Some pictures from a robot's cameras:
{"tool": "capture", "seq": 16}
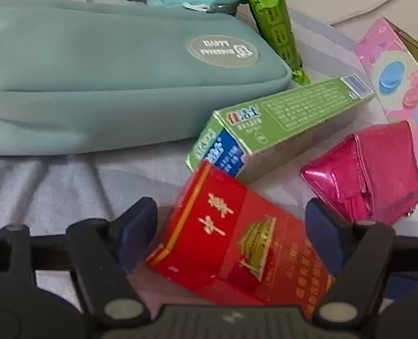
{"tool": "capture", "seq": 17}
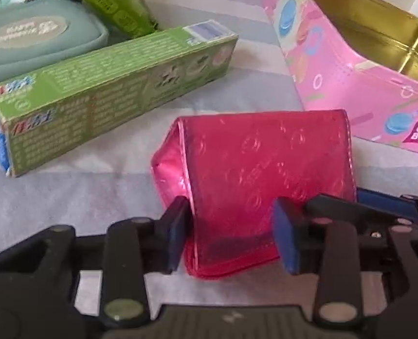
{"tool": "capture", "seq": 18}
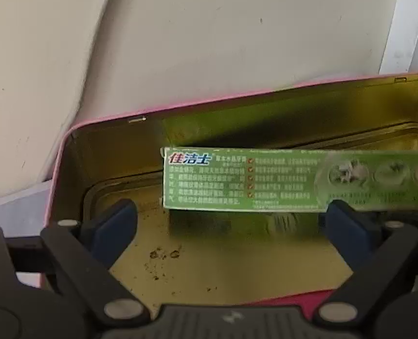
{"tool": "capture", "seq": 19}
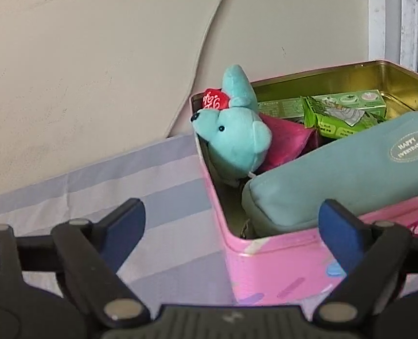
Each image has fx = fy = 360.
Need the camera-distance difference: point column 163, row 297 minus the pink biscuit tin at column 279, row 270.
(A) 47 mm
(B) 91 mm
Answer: (A) 47 mm
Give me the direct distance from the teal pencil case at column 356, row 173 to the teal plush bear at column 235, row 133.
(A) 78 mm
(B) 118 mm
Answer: (B) 118 mm
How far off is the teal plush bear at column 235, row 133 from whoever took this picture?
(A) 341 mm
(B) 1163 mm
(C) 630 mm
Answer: (A) 341 mm
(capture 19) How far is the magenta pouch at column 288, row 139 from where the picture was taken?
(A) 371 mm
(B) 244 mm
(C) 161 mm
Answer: (A) 371 mm
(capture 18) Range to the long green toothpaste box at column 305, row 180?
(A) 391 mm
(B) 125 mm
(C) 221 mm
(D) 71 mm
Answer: (C) 221 mm
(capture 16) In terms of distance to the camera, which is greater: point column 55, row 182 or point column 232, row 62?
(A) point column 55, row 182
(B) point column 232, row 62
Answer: (B) point column 232, row 62
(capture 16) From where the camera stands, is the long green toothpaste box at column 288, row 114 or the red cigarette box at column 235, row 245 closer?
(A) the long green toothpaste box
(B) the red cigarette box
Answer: (B) the red cigarette box
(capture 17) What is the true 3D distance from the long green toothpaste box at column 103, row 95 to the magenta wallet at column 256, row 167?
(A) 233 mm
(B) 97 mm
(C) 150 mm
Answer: (B) 97 mm
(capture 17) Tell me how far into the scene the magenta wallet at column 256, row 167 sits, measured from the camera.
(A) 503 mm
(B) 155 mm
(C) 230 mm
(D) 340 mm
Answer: (B) 155 mm
